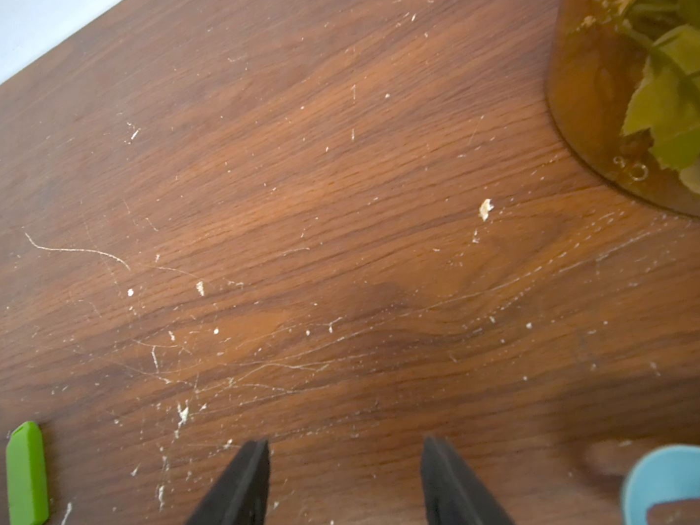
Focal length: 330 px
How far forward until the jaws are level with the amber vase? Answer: That'd be 68 millimetres.
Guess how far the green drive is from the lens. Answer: Around 198 millimetres.
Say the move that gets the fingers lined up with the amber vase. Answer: Roughly 112 millimetres to the right and 85 millimetres up.
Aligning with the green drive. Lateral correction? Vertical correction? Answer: Approximately 185 millimetres to the left and 103 millimetres down.
